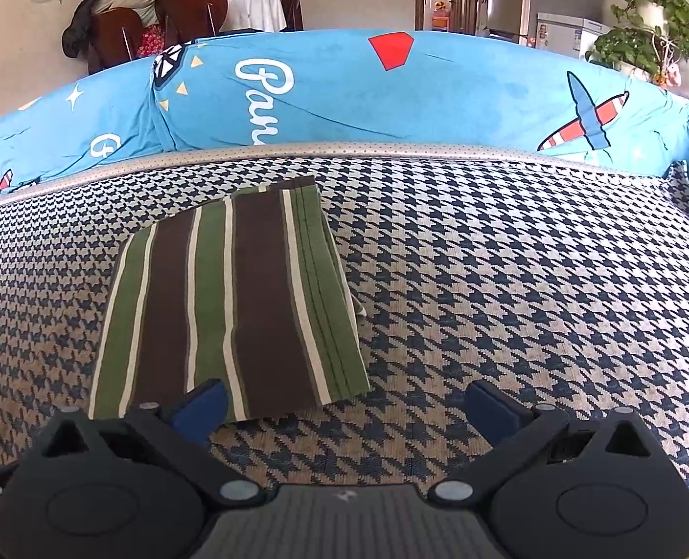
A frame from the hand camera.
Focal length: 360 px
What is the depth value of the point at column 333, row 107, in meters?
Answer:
0.456 m
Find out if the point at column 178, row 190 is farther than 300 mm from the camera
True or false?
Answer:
true
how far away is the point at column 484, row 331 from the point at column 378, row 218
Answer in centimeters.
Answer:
15.4 cm
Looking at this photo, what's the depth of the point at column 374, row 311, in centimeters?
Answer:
26.5 cm
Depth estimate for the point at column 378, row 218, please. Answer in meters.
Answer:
0.347 m
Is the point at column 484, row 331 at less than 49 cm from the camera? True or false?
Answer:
true
